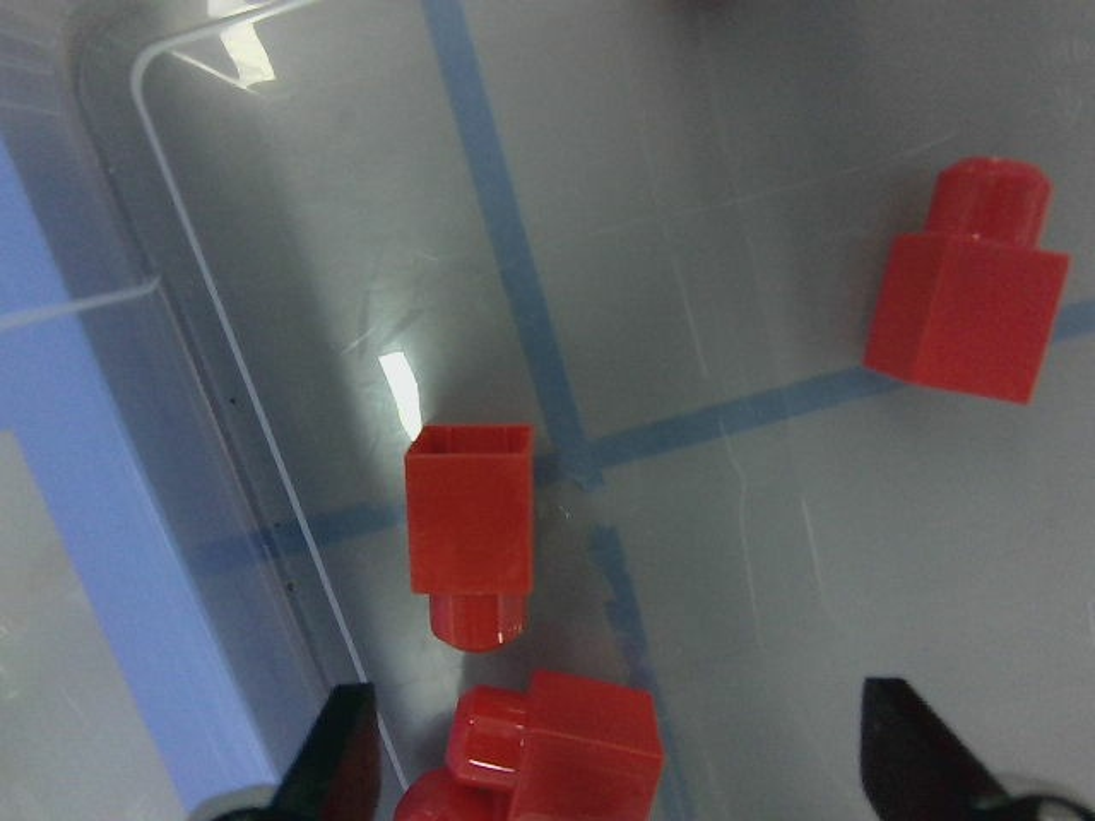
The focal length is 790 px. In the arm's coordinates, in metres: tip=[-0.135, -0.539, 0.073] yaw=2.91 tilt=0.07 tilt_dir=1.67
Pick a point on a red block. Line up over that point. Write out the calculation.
Red block: at (556, 744)
Where the gripper would land: (589, 558)
Offset right in the image ≈ -0.011 m
Offset up in the image ≈ -0.039 m
Image right, in the arm's axes = (cos(yaw), sin(yaw)) = (cos(2.91), sin(2.91)) = (-0.973, 0.230)
Image up, in the arm's axes = (-sin(yaw), cos(yaw)) = (-0.230, -0.973)
Move = offset right * image right + offset up * image up = -0.011 * (-0.973, 0.230) + (-0.039) * (-0.230, -0.973) = (0.020, 0.035) m
Goal = tip + move = (-0.135, -0.539) + (0.020, 0.035) = (-0.115, -0.504) m
Distance to move = sqrt(0.020^2 + 0.035^2) = 0.040 m
Lined up already (within 0.02 m)? 0.040 >= 0.02, so no
